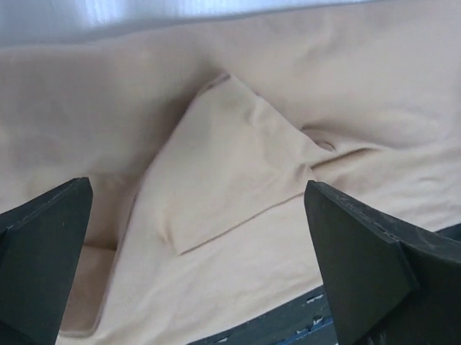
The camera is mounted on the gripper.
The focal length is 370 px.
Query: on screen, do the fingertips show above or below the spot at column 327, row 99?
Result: Below
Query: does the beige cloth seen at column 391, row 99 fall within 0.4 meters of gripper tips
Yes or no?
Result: Yes
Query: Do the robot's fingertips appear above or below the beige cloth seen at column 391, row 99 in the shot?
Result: Below
